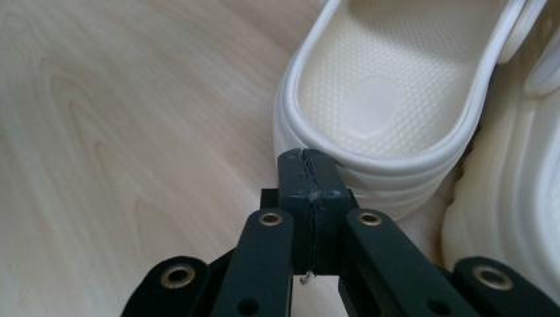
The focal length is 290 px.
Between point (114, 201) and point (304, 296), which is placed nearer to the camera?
point (304, 296)

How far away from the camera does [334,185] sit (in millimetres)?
80

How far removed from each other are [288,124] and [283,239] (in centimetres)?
5.6

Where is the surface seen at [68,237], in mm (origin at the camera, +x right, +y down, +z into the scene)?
(-120, 45, 161)

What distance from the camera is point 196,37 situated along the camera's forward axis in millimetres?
239

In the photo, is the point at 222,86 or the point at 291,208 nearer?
the point at 291,208

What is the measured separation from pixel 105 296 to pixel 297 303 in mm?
98

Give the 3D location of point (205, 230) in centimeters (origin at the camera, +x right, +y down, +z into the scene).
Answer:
(-4.0, 4.0, 15.7)

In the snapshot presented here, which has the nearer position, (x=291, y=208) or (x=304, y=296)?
(x=291, y=208)

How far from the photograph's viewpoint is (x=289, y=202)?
7.8 centimetres

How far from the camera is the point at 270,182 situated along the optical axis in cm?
16.8

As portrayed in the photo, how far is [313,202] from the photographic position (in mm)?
77

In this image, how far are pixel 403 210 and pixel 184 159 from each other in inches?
5.08

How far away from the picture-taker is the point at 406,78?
14.7 cm

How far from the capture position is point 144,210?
0.166 metres

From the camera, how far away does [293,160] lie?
9.6cm

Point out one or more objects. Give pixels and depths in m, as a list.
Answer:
- dimpled footbed (390,93): 0.143 m
